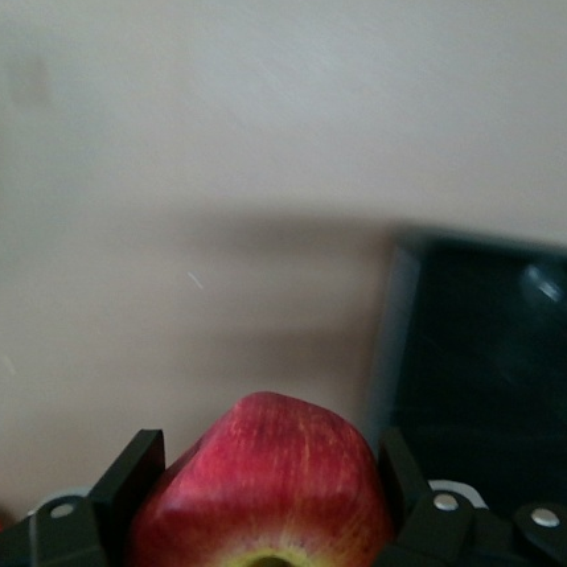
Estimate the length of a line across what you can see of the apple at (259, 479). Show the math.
Actual size ≈ 5.6 cm
Edge pixels: (159, 479), (379, 479)
Size in the image = 379 - 159 = 220 px
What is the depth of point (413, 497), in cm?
11.6
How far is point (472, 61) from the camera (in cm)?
30.6
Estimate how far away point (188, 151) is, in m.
0.320
